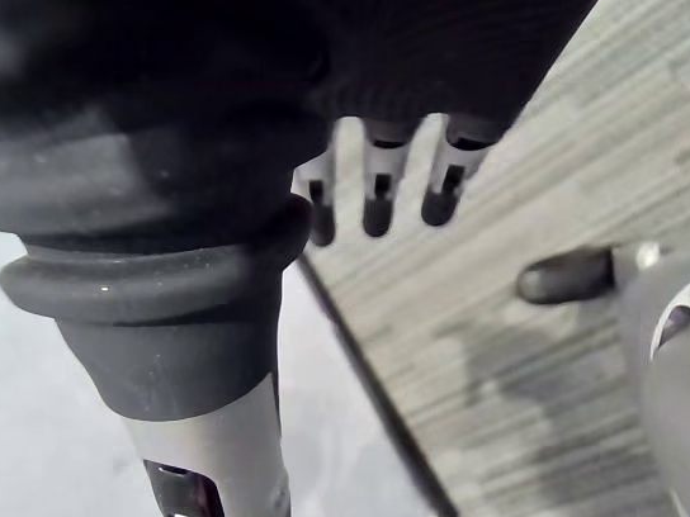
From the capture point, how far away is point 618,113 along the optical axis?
521 millimetres

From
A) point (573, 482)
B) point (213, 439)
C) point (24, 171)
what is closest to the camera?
point (24, 171)

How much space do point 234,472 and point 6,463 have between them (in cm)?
24.1

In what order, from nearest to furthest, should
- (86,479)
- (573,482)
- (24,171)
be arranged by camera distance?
1. (24,171)
2. (86,479)
3. (573,482)

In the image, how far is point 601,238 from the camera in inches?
20.25

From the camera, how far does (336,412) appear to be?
1.638 feet

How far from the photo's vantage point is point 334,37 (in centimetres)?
5.1

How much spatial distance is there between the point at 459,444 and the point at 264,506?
574 millimetres

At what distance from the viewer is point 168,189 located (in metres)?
0.045

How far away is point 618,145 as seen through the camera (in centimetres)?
51.8

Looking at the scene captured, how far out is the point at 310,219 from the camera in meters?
0.065

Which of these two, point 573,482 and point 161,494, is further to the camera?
point 573,482

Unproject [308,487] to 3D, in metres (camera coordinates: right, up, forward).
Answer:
(-0.037, -0.237, 0.383)

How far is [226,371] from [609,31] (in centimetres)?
69.1

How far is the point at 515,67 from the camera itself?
0.068 metres

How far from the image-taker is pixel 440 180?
13.8cm

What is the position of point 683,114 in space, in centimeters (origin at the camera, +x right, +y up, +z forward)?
(43.1, 18.3, 49.0)

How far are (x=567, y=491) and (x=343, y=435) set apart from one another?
1.060ft

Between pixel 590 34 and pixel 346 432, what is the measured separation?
25.17 inches

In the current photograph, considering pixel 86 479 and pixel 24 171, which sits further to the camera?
pixel 86 479

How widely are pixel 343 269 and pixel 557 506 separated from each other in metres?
0.466

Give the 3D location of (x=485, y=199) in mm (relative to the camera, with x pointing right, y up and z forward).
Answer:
(212, 88, 581)

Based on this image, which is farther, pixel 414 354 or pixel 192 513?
pixel 414 354
